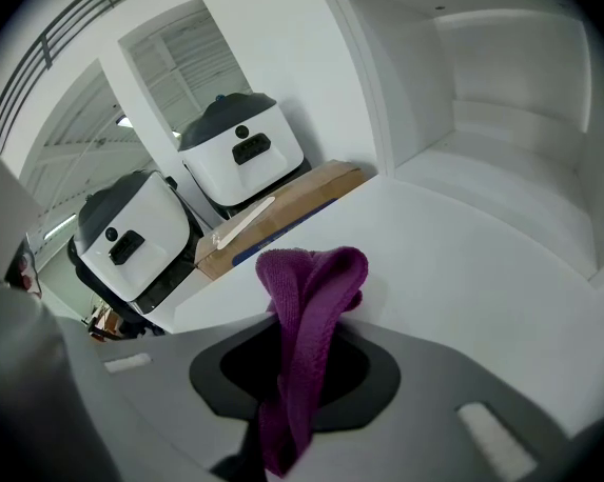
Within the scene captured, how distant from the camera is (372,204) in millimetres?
175

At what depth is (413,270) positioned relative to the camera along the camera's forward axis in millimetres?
108

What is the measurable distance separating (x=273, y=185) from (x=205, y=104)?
4724 mm

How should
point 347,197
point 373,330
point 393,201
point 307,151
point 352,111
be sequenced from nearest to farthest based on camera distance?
point 373,330 → point 393,201 → point 347,197 → point 352,111 → point 307,151

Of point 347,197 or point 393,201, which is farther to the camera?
point 347,197

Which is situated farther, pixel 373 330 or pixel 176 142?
pixel 176 142

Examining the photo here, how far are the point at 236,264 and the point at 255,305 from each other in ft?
1.168

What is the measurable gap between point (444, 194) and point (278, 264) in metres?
0.189

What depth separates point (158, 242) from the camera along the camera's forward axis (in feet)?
1.674

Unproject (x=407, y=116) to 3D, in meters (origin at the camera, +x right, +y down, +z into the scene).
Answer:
(0.136, -0.160, 0.149)

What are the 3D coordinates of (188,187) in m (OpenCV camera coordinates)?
(-0.897, -0.412, 1.059)

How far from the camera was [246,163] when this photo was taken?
23.68 inches

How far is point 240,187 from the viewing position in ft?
2.030

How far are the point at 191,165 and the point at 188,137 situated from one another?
0.414 feet

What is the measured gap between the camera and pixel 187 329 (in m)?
0.151

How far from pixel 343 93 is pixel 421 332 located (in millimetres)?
633

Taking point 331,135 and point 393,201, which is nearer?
point 393,201

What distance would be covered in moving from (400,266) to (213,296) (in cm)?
20.0

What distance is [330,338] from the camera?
0.243 ft

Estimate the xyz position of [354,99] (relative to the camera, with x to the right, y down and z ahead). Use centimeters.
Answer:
(16.5, -44.2, 38.0)

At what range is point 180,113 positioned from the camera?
2.651 metres

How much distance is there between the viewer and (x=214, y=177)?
578mm

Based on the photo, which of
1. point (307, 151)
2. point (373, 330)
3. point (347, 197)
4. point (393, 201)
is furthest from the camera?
point (307, 151)
